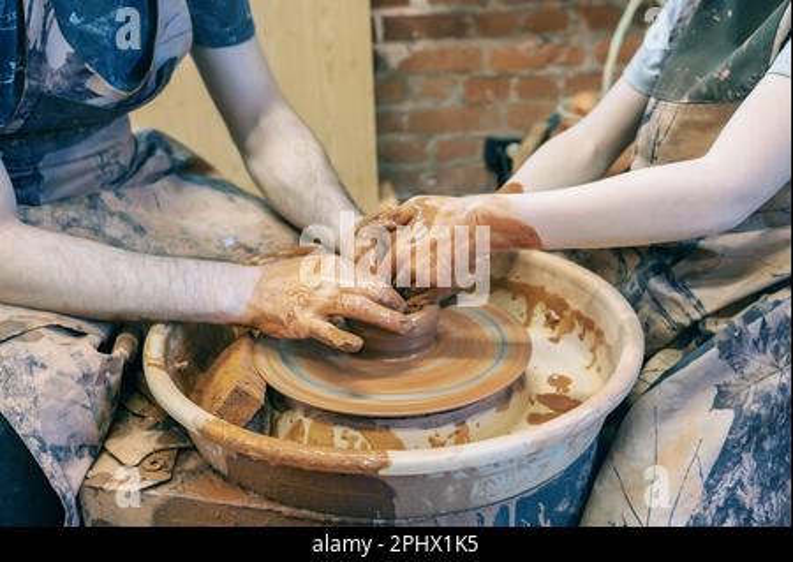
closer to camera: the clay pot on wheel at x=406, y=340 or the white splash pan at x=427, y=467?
The white splash pan, by the look of it.
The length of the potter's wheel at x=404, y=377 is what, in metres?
Roughly 0.291 m.
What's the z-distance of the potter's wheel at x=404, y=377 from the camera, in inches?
About 58.7 in from the camera.
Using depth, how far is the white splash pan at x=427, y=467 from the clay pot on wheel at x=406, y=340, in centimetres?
Best guess: 25.2 cm.
